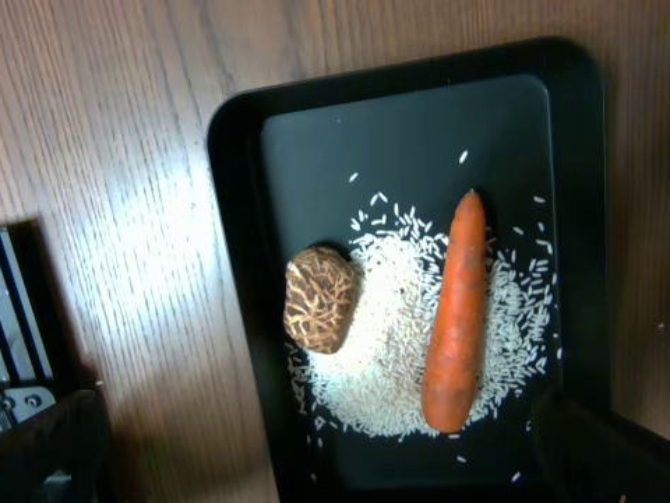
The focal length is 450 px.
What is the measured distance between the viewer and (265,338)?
0.889 ft

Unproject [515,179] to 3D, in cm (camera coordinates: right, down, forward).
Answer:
(9.8, -3.9, 24.9)

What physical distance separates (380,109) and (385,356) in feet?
0.47

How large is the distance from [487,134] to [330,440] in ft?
0.70

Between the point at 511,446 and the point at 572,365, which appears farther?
the point at 511,446

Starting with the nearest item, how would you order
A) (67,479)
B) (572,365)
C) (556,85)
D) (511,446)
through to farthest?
(67,479) < (556,85) < (572,365) < (511,446)

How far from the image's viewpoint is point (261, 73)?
0.25 meters

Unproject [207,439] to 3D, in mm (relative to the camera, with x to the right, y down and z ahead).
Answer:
(-91, 134, 318)

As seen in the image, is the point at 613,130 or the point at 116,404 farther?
the point at 116,404

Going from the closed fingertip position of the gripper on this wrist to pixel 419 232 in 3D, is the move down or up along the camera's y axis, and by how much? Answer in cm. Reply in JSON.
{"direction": "up", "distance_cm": 4.5}

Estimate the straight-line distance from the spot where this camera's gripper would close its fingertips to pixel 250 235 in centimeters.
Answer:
17.7

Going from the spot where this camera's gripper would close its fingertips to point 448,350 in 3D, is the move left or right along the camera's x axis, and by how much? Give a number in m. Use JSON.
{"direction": "right", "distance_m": 0.066}

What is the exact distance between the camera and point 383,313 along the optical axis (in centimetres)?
27.0

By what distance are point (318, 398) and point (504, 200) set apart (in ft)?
0.55

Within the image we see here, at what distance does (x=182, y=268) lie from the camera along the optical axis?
0.943ft

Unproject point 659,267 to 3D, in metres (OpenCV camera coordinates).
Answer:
(0.179, 0.009, 0.254)

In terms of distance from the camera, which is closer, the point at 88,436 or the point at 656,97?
the point at 88,436

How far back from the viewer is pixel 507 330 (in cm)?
27.0

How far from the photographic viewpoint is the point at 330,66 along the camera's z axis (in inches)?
9.76

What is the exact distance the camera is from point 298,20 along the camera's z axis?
0.24 metres

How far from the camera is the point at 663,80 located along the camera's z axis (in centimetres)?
23.2

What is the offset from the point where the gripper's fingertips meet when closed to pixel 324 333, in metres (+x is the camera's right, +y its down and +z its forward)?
(-0.002, 0.012, 0.162)

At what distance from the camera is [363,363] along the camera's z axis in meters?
0.28

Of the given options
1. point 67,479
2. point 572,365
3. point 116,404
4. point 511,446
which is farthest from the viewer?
point 116,404

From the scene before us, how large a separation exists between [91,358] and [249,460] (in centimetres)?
13.3

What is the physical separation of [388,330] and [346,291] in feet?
0.13
